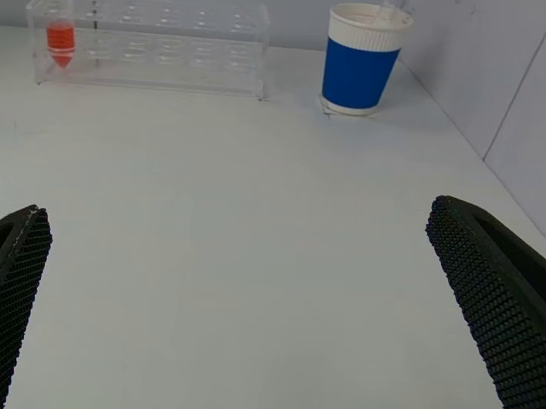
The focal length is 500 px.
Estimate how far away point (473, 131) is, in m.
0.475
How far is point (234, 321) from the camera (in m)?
0.284
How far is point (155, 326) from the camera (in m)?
0.276
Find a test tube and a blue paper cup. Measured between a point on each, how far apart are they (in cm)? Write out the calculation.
Test tube: at (61, 24), depth ≈ 49.9 cm
Blue paper cup: at (362, 45), depth ≈ 45.7 cm
Gap in the image plane ≈ 29.0 cm
Depth gap = 49.9 - 45.7 = 4.2 cm
Distance = √(gap in the image plane² + depth gap²) = √(29.0² + 4.2²) = 29.3 cm
